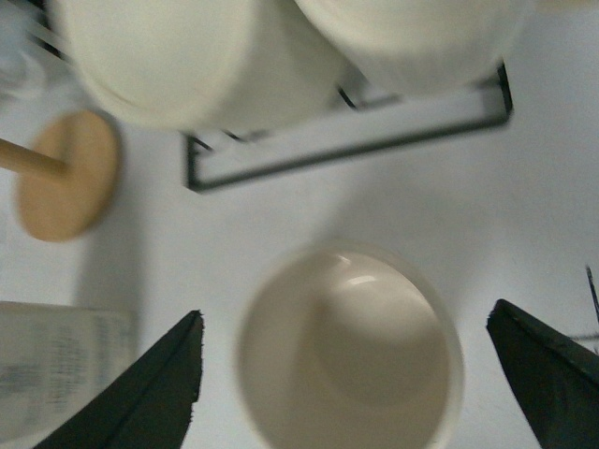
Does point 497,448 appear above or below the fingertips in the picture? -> below
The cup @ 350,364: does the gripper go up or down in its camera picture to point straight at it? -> down
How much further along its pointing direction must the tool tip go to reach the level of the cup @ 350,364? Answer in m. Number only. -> 0.070
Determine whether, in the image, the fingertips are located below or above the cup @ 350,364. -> above
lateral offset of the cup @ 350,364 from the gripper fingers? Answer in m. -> right: 0.021
